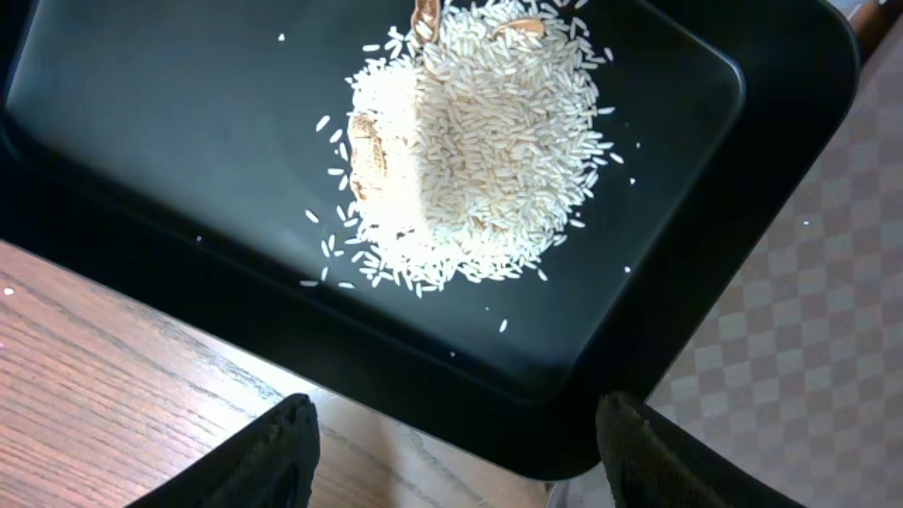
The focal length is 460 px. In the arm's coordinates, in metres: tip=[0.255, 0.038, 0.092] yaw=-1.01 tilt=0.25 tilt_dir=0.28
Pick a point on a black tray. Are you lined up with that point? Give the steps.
Black tray: pixel (167, 160)
Spot straight below the gripper: (436, 284)
Gap right in the picture ≈ -0.104 m
Gap up in the picture ≈ 0.051 m
Picture right, in the arm's axes = (cos(yaw), sin(yaw)) = (cos(-1.01), sin(-1.01)) = (0.532, -0.847)
Picture up, in the arm's axes = (-sin(yaw), cos(yaw)) = (0.847, 0.532)
Move = gap right × picture right + gap up × picture up = -0.104 × (0.532, -0.847) + 0.051 × (0.847, 0.532) = (-0.012, 0.115) m
Target = tip + move = (0.255, 0.038) + (-0.012, 0.115) = (0.243, 0.153) m
Length of the move = √((-0.012)² + 0.115²) = 0.116 m
Lined up (within 0.02 m)? 0.116 ≥ 0.02, so no
